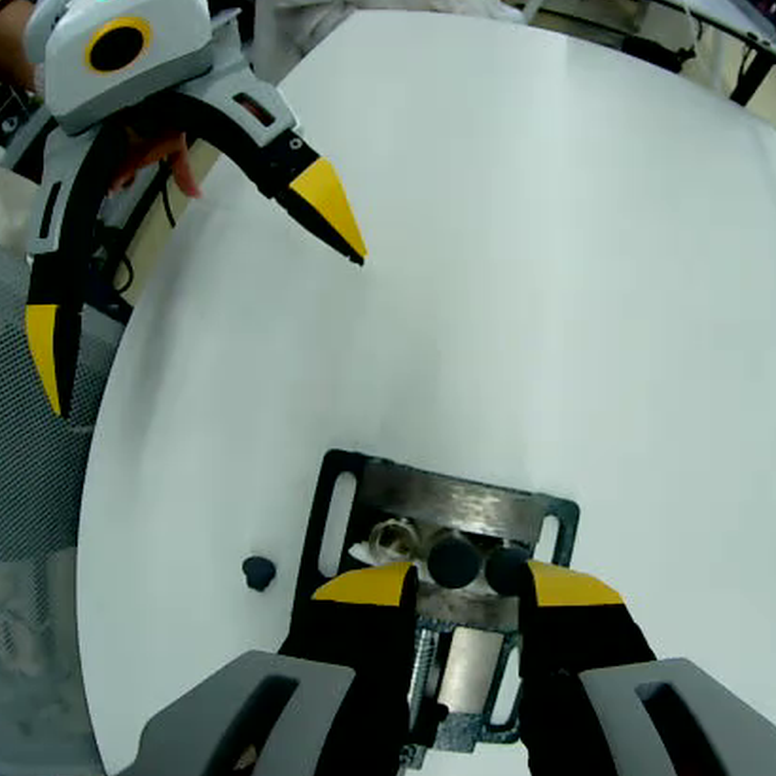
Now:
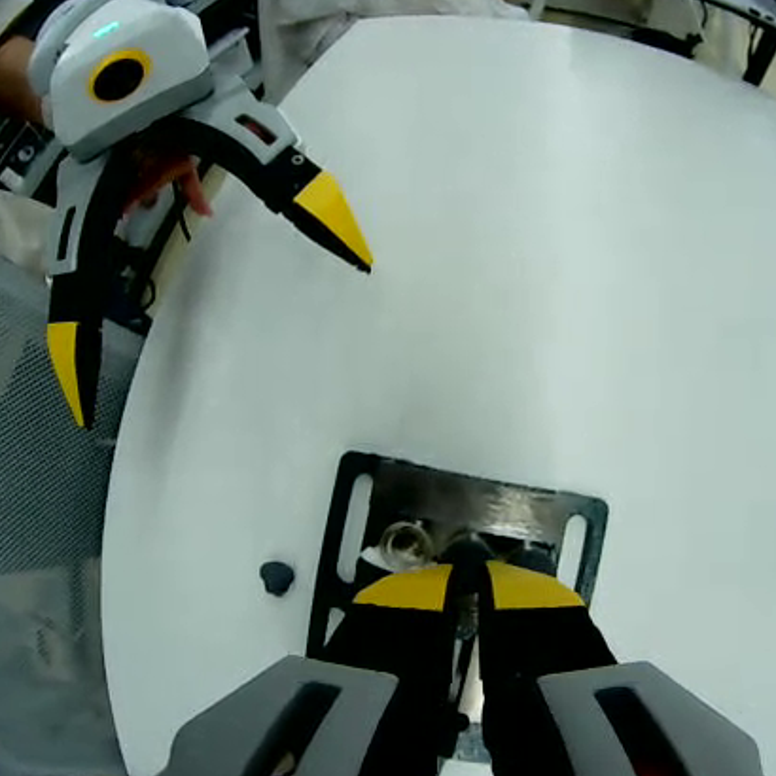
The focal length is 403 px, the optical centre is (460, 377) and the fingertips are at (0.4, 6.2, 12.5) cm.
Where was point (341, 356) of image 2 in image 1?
[327, 352]
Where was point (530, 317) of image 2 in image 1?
[514, 320]
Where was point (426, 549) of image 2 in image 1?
[413, 547]
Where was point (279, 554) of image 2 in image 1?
[261, 550]
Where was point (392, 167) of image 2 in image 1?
[385, 160]
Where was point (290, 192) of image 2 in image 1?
[286, 176]
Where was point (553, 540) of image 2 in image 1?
[529, 539]
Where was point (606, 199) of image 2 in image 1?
[590, 208]
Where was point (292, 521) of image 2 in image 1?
[273, 517]
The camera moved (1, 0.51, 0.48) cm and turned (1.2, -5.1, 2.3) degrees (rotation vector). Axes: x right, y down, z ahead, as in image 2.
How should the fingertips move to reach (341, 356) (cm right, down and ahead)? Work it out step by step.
Match in image 1: (327, 352)
Lens distortion: too large to triangulate
Depth by eye ≈ 21.8 cm
Right of the camera ≈ -6.7 cm
Down from the camera ≈ -1.2 cm
Offset = (right, down, depth) - fingertips = (-6.7, -1.2, 21.8) - (0.4, 6.2, 12.5) = (-7.1, -7.4, 9.3) cm
Would closing now pinch that exact spot? no
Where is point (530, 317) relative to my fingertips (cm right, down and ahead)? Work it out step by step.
Match in image 1: (514, 320)
Lens distortion: too large to triangulate
Depth by eye ≈ 22.1 cm
Right of the camera = (x - centre x) · depth / focal length = (530 - 460) · 22.1 / 403 = 3.8 cm
Down from the camera = (y - centre y) · depth / focal length = (317 - 377) · 22.1 / 403 = -3.3 cm
Offset = (right, down, depth) - fingertips = (3.8, -3.3, 22.1) - (0.4, 6.2, 12.5) = (3.4, -9.5, 9.6) cm
Would closing now pinch that exact spot? no
